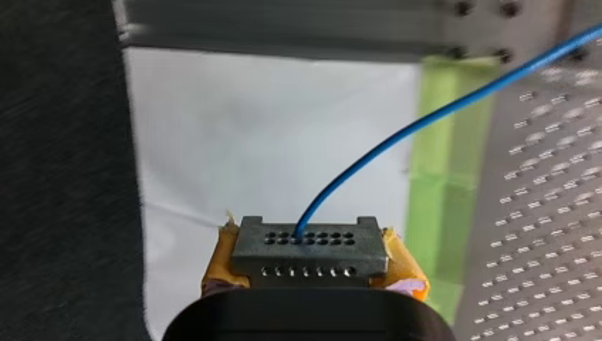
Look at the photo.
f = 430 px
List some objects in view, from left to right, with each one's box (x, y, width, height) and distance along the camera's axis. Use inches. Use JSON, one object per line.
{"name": "white paper sheet", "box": [126, 48, 294, 292], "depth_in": 16.0}
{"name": "green tape strip", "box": [406, 57, 94, 267], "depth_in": 13.0}
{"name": "perforated metal plate", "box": [454, 41, 148, 300], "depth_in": 13.5}

